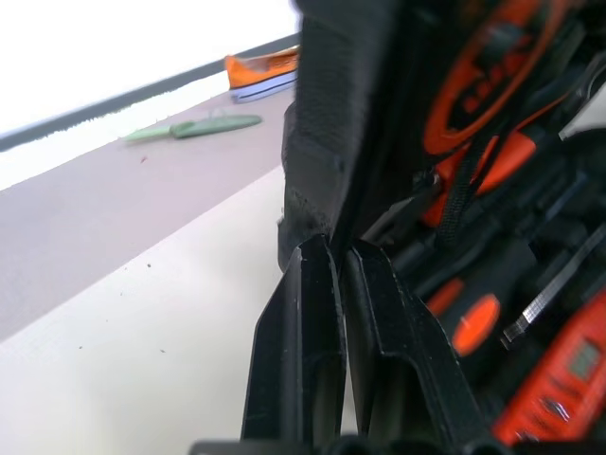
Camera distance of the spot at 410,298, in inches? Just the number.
2.8
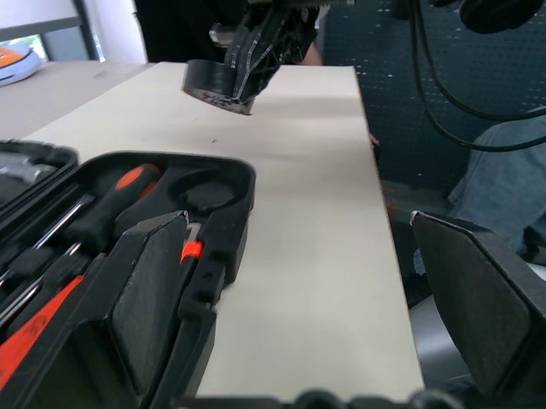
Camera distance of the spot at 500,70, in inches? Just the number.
40.6
